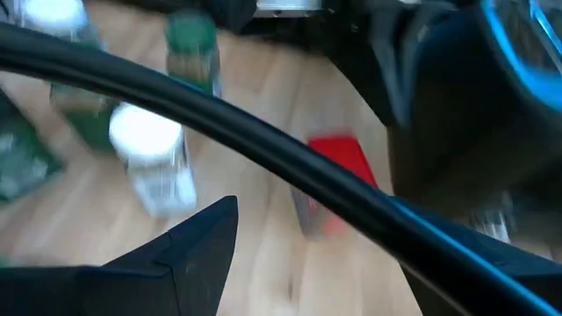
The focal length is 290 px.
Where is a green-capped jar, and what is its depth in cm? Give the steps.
Location: (194, 60)
Edges: (167, 54), (217, 53)
Size in the image = sqrt((217 - 167)**2 + (54 - 53)**2) = 50 px
Real size ~ 4.5 cm
Distance = focal length * real size / size in the image = 290 * 4.5 / 50 = 26.1 cm
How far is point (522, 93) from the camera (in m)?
0.174
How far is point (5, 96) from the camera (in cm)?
21.2
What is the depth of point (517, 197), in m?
0.225
